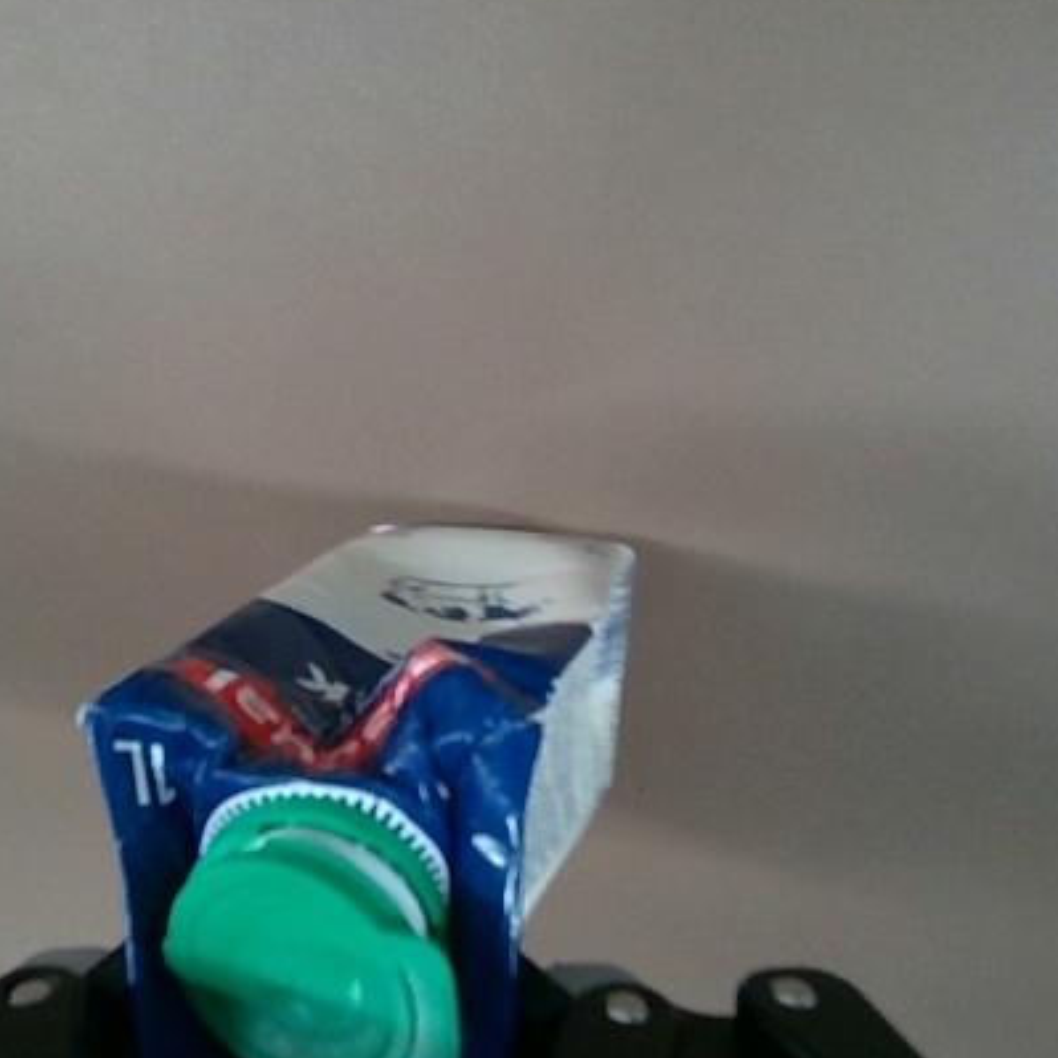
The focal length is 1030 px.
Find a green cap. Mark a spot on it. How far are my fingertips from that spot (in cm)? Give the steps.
Where the fingertips would meet: at (336, 910), depth ≈ 16.4 cm
Green cap: at (306, 918), depth ≈ 9.6 cm
Forward = object depth - fingertip depth = 9.6 - 16.4 = -6.8 cm
Right of the fingertips ≈ 0.2 cm
Down from the fingertips ≈ -2.4 cm
Distance = sqrt(forward^2 + right^2 + down^2) = sqrt((-6.8)^2 + 0.2^2 + (-2.4)^2) = 7.2 cm
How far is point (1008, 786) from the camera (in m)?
0.33
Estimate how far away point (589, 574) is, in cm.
26.2
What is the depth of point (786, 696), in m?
0.33
